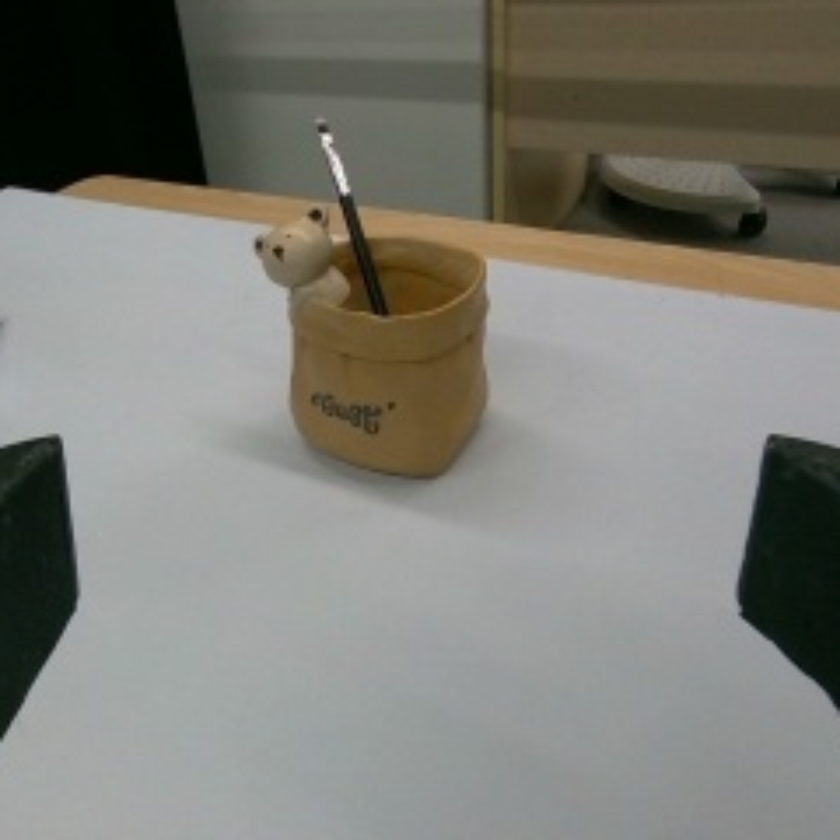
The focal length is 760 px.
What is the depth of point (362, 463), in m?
0.31
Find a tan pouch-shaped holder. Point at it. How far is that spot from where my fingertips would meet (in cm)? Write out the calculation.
Where the fingertips would meet: at (398, 464), depth ≈ 11.2 cm
Tan pouch-shaped holder: at (386, 393), depth ≈ 28.7 cm
Forward = object depth - fingertip depth = 28.7 - 11.2 = 17.5 cm
Right of the fingertips ≈ 0.9 cm
Down from the fingertips ≈ -1.6 cm
Distance = √(forward² + right² + down²) = √(17.5² + 0.9² + (-1.6)²) = 17.6 cm
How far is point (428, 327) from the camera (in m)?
0.27
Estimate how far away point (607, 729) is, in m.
0.22
